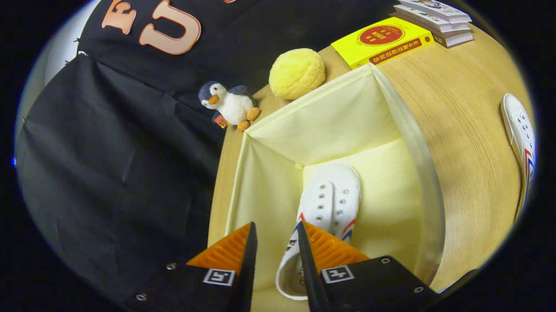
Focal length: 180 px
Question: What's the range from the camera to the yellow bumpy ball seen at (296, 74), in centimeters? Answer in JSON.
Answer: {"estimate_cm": 38.9}

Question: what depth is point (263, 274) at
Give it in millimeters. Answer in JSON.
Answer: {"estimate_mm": 182}

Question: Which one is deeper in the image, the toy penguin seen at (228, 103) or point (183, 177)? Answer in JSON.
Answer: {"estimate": "point (183, 177)"}

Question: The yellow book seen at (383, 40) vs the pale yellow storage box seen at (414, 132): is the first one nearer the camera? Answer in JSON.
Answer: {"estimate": false}

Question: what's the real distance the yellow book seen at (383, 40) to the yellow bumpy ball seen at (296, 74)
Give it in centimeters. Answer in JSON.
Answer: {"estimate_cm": 25.6}

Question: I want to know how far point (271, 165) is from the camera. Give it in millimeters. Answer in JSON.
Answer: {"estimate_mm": 269}

